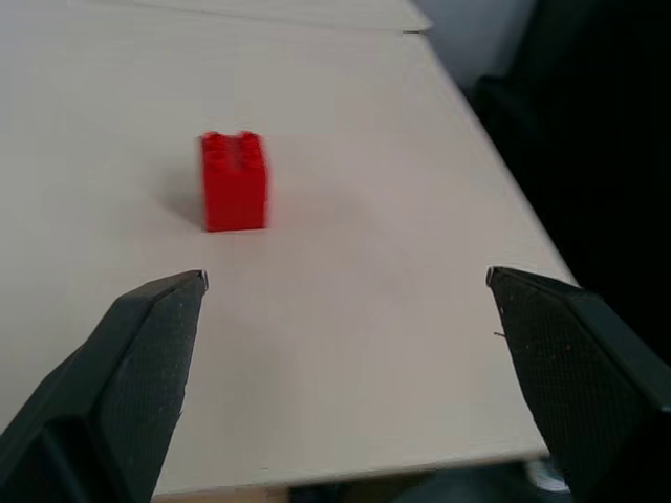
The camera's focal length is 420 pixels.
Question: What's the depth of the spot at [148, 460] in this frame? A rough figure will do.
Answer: ~7 cm

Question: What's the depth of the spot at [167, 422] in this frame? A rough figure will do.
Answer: ~8 cm

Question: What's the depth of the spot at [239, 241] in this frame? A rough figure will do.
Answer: ~21 cm

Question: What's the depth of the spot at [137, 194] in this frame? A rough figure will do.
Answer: ~22 cm

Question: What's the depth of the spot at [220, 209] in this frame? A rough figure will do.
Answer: ~20 cm

